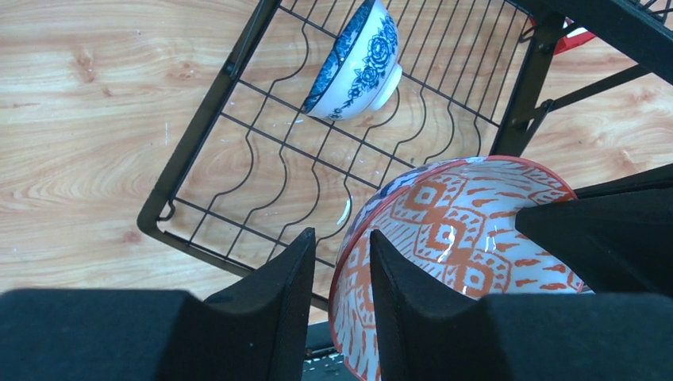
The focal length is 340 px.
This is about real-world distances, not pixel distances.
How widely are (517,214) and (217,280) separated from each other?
279mm

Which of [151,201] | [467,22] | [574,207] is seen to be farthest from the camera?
[467,22]

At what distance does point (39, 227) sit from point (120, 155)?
0.307 ft

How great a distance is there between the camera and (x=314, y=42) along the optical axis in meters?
0.374

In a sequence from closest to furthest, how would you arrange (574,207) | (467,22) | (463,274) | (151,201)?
(574,207), (463,274), (151,201), (467,22)

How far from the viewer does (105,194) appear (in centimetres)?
32.2

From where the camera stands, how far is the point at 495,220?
172mm

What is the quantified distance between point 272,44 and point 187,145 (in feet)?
0.491

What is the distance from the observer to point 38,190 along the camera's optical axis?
310 millimetres

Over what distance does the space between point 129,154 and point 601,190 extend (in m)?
0.367

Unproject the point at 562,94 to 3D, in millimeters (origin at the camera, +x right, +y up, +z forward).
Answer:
(285, 130, 440)

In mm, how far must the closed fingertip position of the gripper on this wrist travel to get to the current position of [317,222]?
198

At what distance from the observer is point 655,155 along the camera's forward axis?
0.463 meters

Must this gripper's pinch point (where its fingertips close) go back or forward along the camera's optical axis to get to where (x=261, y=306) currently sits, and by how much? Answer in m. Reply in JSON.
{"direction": "back", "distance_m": 0.083}

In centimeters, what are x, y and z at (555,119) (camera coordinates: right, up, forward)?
(27.3, 9.6, 43.5)

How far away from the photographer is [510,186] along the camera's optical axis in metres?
0.150

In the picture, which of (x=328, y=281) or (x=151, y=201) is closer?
(x=151, y=201)

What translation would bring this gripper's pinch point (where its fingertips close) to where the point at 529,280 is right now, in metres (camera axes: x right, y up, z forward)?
(0.095, -0.025, 0.022)

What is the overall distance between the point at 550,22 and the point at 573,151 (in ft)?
0.526

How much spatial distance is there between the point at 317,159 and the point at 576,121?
34.8 cm

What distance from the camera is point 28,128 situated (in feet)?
1.027

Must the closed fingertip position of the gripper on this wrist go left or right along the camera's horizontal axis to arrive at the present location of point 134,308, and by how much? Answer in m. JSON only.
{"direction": "left", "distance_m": 0.020}

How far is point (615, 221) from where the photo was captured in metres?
0.117

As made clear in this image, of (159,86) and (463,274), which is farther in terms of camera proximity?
(159,86)

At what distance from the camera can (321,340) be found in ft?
1.162

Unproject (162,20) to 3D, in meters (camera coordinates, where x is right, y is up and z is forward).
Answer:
(-0.184, 0.177, 0.346)

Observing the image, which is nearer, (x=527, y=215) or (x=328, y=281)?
(x=527, y=215)
